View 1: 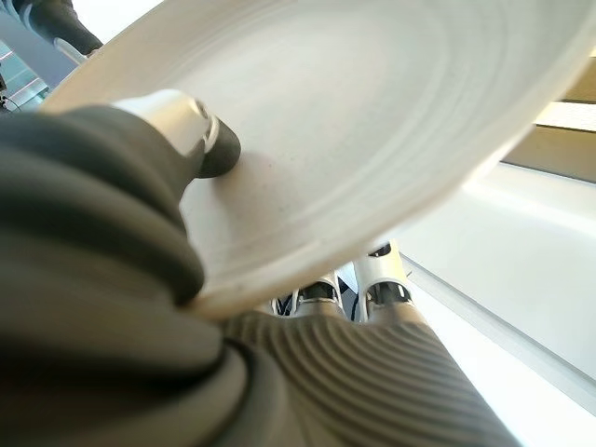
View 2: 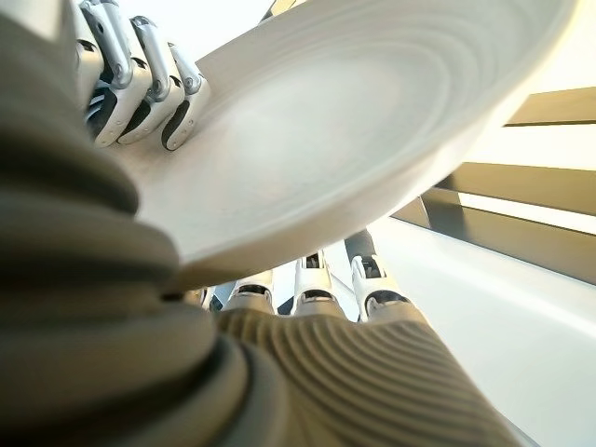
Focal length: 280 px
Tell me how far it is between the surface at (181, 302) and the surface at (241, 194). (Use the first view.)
5.9 cm

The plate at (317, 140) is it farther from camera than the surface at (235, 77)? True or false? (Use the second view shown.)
false

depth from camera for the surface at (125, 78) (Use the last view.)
13.8 cm

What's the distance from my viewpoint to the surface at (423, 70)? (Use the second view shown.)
10.8 cm

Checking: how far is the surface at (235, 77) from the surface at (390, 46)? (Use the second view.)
8.6 cm

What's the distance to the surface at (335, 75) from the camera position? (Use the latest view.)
13.3 cm

